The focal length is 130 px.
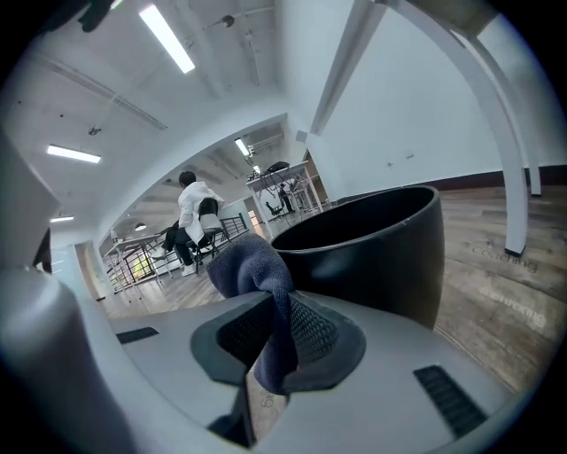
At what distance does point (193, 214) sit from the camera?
4.384 ft

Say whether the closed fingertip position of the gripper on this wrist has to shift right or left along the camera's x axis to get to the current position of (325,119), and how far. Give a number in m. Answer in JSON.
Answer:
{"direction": "right", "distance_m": 0.716}

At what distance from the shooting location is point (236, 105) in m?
2.249

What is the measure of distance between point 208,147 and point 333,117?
96.89 inches

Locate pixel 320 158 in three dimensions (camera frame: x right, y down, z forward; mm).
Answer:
(728, -1236, 2277)

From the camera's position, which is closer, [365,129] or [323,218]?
[323,218]

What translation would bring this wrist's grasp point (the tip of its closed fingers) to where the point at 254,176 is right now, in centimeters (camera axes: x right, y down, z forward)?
(-31.4, -63.3, 144.0)

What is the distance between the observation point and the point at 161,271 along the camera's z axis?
2690mm

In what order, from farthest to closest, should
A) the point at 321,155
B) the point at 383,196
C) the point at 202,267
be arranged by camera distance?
the point at 321,155 > the point at 202,267 > the point at 383,196

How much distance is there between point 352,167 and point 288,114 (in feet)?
5.796

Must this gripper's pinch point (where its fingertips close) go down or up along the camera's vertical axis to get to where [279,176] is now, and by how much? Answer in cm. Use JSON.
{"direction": "up", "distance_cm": 65.1}

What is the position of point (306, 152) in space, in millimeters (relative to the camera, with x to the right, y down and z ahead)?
(660, -1834, 3132)

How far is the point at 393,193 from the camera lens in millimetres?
172

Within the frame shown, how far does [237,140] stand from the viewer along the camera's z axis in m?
3.576

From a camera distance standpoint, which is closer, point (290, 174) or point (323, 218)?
point (323, 218)

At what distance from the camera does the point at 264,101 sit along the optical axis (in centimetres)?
222.8

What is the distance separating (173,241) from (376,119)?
105.49 inches

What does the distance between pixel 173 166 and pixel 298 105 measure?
296.1 cm

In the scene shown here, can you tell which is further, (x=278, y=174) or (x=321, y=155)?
(x=321, y=155)

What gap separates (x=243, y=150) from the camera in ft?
14.022

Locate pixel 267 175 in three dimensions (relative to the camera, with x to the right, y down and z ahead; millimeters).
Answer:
(-155, -584, 1511)

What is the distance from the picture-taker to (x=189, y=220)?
4.298ft

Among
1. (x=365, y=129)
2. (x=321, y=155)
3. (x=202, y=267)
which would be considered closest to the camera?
(x=365, y=129)

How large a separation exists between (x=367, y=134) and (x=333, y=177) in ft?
3.733

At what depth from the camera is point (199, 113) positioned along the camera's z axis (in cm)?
225.8

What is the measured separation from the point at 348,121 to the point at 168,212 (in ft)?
25.142

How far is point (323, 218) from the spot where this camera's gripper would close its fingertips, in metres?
0.175
